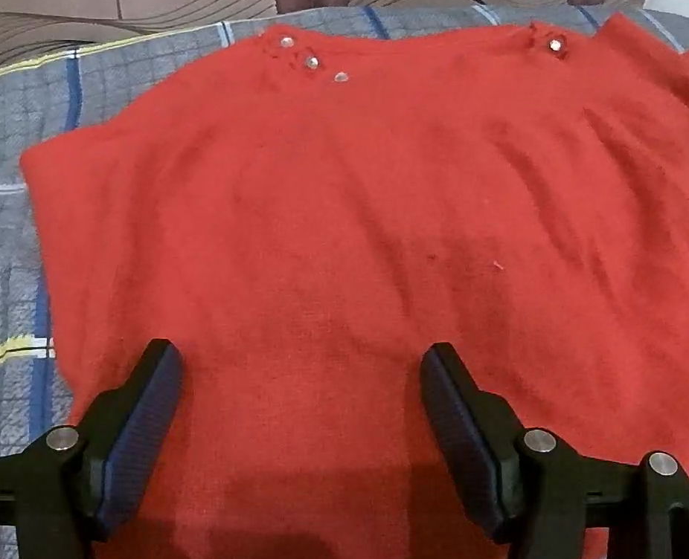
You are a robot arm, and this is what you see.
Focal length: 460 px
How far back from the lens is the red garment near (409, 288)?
13.8 cm
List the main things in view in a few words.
Garment, checked cloth, gripper fingers, patterned brown fabric
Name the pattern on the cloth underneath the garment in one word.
Plaid
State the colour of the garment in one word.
Red
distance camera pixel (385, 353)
12.8 cm
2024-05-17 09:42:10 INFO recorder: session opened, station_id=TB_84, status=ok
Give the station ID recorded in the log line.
The station ID is TB_84.
